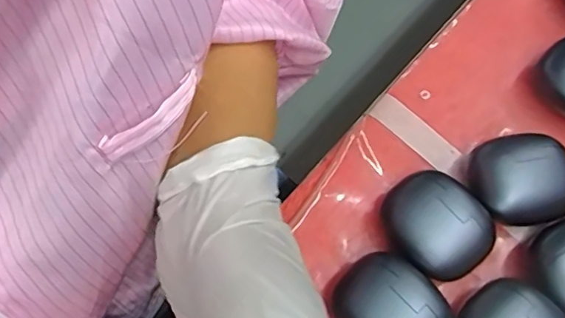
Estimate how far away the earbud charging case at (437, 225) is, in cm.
28.8
